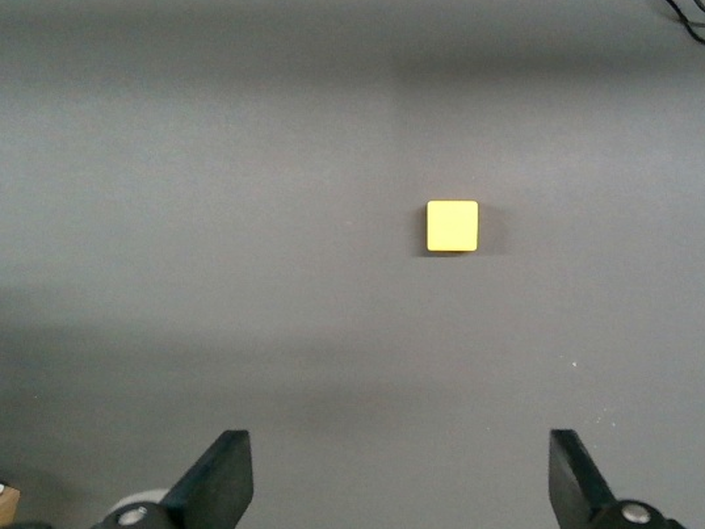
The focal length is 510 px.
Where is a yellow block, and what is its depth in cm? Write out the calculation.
Location: (450, 219)
Edges: (427, 226), (477, 226)
Size in the image = 477 - 427 = 50 px
Actual size ≈ 5.0 cm
Depth = focal length * actual size / size in the image = 510 * 5.0 / 50 = 51.0 cm
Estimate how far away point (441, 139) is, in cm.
55.0
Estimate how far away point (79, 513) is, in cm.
62.9
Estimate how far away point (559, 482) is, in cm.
13.8
